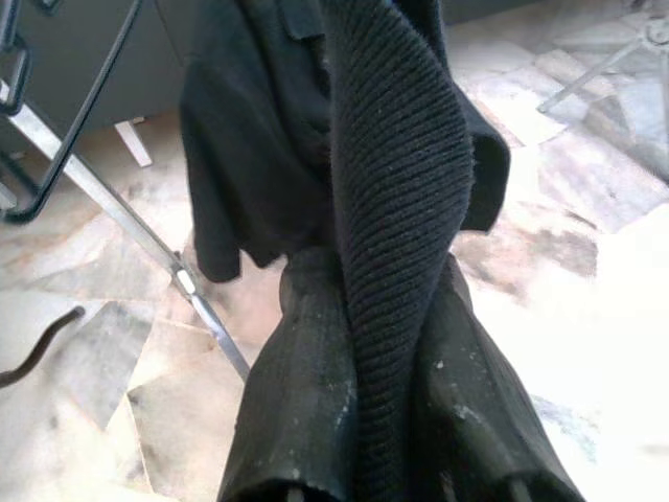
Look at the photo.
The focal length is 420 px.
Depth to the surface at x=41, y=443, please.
It's 77.8 centimeters away.
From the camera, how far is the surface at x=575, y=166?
Approximately 106.5 centimeters.
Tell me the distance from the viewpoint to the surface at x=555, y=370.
Around 77.2 centimeters.
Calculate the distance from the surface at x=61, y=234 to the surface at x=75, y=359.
Estimated: 37.9 centimeters.
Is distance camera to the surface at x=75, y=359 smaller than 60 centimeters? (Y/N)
N.
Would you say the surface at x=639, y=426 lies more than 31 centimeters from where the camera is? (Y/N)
Y.
